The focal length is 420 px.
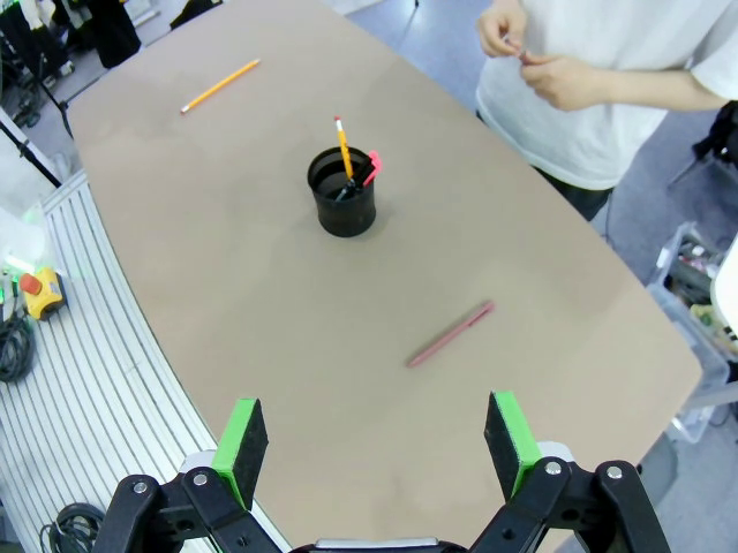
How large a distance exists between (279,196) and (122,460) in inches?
20.84

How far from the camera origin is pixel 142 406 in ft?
2.088

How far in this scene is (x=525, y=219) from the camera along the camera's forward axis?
579 millimetres

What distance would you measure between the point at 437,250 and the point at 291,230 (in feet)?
0.678

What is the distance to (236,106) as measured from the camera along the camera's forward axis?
0.670 m

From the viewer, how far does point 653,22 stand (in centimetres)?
39.5

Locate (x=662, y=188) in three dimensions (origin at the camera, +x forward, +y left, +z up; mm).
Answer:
(1666, -1438, 489)

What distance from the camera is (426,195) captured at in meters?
0.597

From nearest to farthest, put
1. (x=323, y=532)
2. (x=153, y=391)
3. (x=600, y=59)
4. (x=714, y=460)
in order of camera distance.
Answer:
(x=323, y=532) < (x=600, y=59) < (x=153, y=391) < (x=714, y=460)

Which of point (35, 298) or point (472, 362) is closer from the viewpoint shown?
point (472, 362)

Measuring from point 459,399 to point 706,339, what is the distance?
1.406 meters

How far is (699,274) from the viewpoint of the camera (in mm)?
1235

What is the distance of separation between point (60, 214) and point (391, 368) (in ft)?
2.713

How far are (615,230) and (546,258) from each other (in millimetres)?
1332

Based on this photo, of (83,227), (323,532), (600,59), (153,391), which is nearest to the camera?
(323,532)

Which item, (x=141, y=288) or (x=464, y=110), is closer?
(x=141, y=288)

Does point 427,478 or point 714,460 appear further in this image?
point 714,460

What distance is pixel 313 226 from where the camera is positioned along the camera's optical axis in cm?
58.5

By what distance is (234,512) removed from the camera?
0.085 metres

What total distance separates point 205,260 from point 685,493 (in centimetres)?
192.5

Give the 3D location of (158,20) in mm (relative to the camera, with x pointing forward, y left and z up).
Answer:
(2274, 1488, 1897)

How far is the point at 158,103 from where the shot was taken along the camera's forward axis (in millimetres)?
688

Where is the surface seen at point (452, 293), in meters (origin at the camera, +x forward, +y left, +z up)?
(0.547, -0.110, -0.007)
